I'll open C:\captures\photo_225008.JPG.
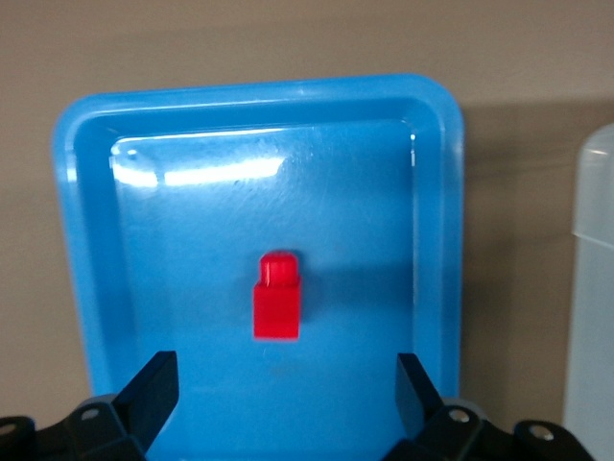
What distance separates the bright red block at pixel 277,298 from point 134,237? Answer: 12.1 cm
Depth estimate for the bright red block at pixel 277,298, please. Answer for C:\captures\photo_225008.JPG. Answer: 24.7 cm
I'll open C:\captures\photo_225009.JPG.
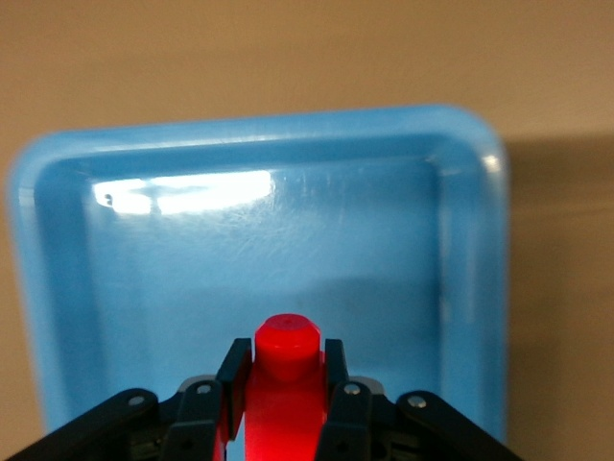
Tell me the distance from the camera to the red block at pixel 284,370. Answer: 13.3 cm
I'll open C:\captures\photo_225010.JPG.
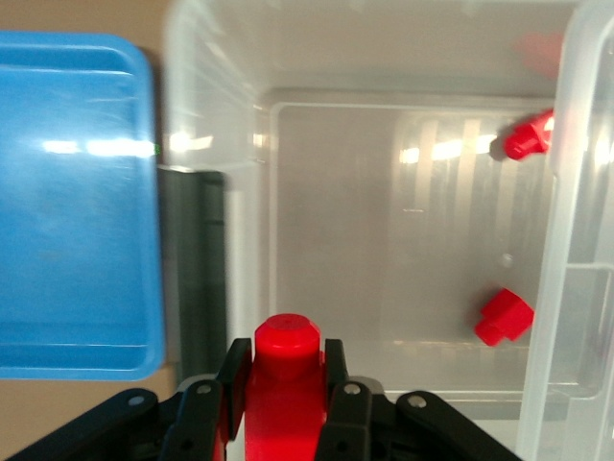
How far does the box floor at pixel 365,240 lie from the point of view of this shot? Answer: 38.4 cm
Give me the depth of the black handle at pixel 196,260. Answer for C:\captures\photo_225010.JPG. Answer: 21.3 cm
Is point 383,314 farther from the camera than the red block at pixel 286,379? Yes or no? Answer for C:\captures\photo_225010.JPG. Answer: Yes
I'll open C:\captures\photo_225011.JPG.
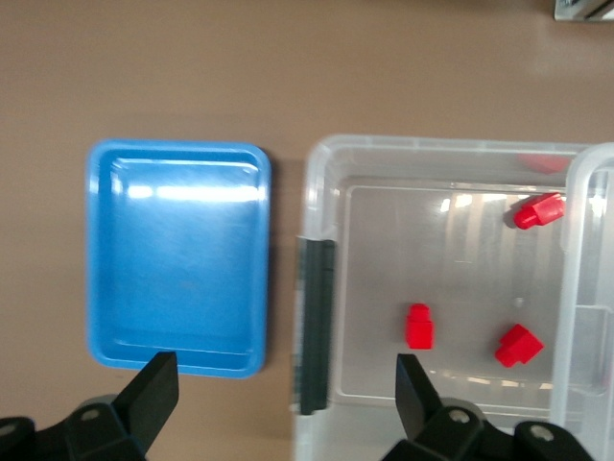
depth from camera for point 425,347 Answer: 49.7 cm
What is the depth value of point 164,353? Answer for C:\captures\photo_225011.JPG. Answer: 14.4 cm
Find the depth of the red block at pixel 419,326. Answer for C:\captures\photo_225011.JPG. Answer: 49.6 cm
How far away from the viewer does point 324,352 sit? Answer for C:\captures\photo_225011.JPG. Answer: 37.6 cm
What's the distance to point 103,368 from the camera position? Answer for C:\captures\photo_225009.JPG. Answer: 23.7 cm
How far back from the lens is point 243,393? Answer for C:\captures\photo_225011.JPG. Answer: 55.9 cm
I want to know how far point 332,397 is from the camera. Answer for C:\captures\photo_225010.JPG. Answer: 11.4 cm
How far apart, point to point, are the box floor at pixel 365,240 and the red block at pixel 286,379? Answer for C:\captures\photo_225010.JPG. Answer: 26.0 cm
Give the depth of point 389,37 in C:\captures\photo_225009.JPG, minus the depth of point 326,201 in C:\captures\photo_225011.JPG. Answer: -18.8 cm
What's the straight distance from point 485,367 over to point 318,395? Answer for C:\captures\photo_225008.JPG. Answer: 13.2 cm
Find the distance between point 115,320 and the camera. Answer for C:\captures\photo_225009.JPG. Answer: 23.8 cm
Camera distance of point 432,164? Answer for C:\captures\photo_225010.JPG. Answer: 37.1 cm
